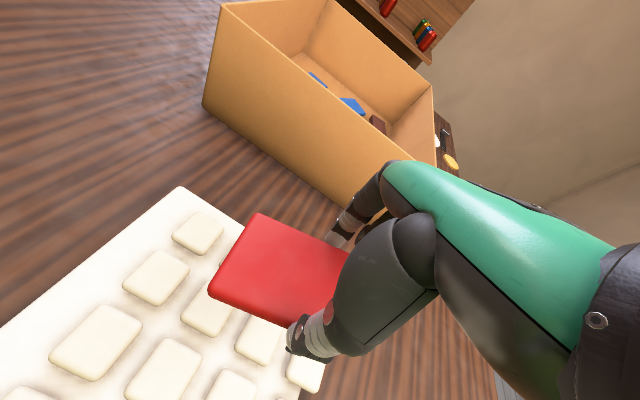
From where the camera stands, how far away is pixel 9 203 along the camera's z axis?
0.903ft

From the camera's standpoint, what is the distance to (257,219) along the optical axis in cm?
22.1

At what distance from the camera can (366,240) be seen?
10.5 centimetres

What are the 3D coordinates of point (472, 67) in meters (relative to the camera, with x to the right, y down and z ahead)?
(1.378, -1.197, 2.156)

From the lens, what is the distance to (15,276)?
0.25m

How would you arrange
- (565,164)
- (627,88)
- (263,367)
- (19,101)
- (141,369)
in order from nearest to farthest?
(141,369)
(263,367)
(19,101)
(627,88)
(565,164)

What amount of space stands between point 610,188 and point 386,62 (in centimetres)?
294.6

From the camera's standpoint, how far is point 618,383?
0.136ft

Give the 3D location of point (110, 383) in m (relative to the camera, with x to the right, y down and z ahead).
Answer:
(-0.199, 0.174, 0.226)

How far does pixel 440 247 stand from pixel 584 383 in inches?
1.64

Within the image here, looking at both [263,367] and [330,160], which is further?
[330,160]

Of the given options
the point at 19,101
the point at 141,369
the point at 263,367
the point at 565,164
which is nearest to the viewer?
the point at 141,369

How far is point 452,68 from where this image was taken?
2.21 metres

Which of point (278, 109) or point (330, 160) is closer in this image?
point (278, 109)

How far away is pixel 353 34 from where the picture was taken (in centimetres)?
81.7

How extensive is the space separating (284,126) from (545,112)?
283.2 cm

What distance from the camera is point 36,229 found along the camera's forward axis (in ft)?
0.90

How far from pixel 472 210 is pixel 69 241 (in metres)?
0.41

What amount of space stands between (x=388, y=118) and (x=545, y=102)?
2192 millimetres

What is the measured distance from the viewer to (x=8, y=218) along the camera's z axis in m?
0.27

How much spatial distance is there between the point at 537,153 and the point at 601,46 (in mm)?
926

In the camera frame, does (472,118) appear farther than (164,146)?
Yes

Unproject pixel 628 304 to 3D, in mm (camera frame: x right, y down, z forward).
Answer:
(57, 19, 44)
